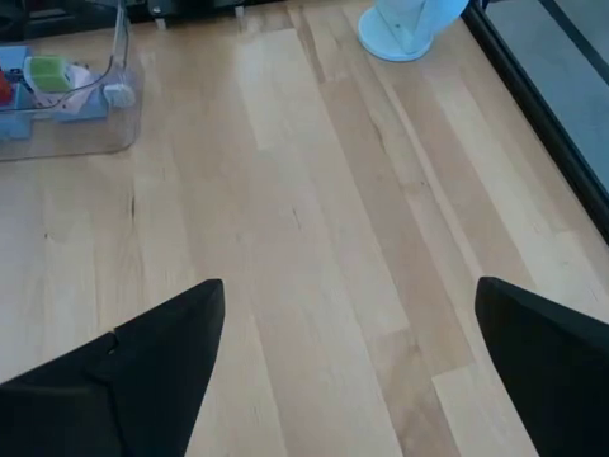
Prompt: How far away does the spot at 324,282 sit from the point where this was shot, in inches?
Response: About 16.1 in.

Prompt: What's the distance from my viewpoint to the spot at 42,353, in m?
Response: Close to 0.377 m.

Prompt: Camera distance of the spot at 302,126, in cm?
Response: About 49.3 cm from the camera.

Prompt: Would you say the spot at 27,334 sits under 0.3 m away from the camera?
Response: no

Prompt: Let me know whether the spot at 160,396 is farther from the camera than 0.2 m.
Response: no

